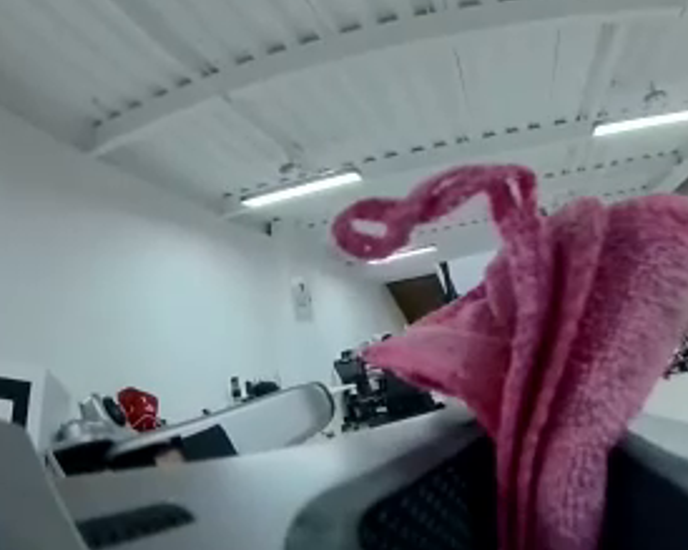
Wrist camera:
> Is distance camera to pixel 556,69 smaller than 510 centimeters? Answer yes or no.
yes
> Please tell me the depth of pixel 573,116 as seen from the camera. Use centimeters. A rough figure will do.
About 298 centimeters.
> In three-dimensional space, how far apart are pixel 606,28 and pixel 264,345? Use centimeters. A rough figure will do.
My estimate is 463 centimeters.
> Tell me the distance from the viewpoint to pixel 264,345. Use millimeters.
Estimated at 4742 millimeters.
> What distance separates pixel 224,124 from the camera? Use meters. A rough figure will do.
Roughly 3.15 meters from the viewpoint.
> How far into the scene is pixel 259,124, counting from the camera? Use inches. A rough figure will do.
Depth: 125 inches.
